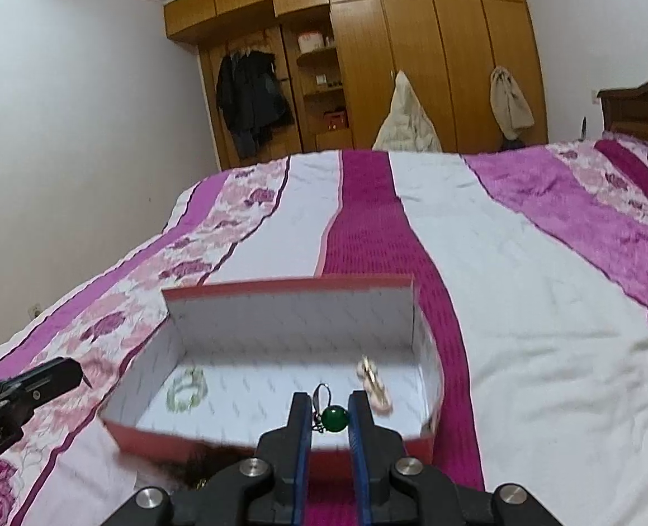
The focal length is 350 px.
Estimate the real-world distance between the spot at pixel (354, 41) and the spot at pixel (514, 146). Give it in millimeters. Reply in plain English.
The real-world distance between the spot at pixel (354, 41) and the spot at pixel (514, 146) is approximately 1429 mm.
The spot at pixel (502, 232) vs the spot at pixel (354, 41): is the first one nearer the camera? (yes/no)
Yes.
Length of the straight line joining the spot at pixel (551, 374) and the spot at pixel (364, 111) in millimeters? Reply in plain English.
A straight line from the spot at pixel (551, 374) to the spot at pixel (364, 111) would be 2514 mm long.
Can you tell how far the spot at pixel (514, 146) is from the camera in millimeters? Reply in plain English.
The range from the camera to the spot at pixel (514, 146) is 2238 mm.
Roughly how far is the spot at pixel (592, 143) from the spot at pixel (582, 228) in the actual scene in millimeters? Reply in plain English.
The estimated distance from the spot at pixel (582, 228) to the spot at pixel (592, 143) is 1028 mm.
distance from camera to the spot at pixel (551, 374) in millimeters? Reply in plain English.
From where the picture was taken, the spot at pixel (551, 374) is about 251 mm away.
